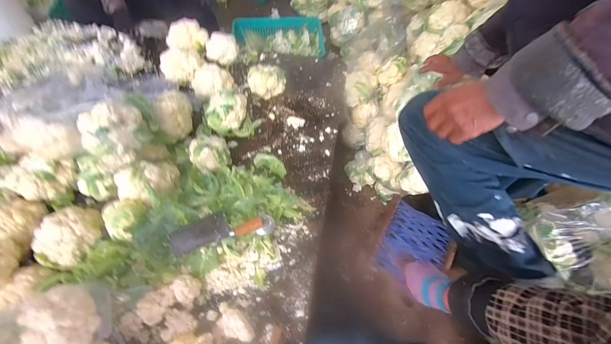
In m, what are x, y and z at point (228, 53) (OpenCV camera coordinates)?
(-0.364, -0.560, 1.271)

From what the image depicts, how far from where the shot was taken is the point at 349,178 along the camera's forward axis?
135.5 cm

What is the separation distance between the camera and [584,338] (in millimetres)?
295

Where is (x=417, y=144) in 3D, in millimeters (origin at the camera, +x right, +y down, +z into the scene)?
(258, -63, 621)

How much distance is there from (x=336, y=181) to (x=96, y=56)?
128.5cm

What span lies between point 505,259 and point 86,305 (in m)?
0.926

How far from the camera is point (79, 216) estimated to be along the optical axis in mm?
788

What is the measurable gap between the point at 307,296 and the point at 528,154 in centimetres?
64.0

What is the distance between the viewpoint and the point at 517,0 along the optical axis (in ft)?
1.812

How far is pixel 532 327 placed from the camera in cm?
35.0

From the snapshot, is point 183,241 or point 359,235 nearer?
point 183,241

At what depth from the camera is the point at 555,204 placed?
2.917 feet

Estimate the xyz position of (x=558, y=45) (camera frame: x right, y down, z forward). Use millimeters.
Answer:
(326, -164, 348)

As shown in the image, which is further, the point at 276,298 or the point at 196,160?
the point at 196,160

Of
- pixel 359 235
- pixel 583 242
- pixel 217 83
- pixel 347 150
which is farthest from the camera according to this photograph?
pixel 347 150

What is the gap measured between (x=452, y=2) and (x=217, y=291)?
4.932 ft

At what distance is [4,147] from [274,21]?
1.481m

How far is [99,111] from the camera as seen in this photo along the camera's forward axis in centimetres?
74.1

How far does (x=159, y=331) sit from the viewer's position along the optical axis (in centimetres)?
74.6

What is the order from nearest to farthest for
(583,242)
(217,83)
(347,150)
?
(583,242) → (217,83) → (347,150)

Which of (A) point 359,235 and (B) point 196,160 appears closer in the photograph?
(B) point 196,160

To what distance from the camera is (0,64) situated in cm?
118.4

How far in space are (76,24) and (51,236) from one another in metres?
1.291
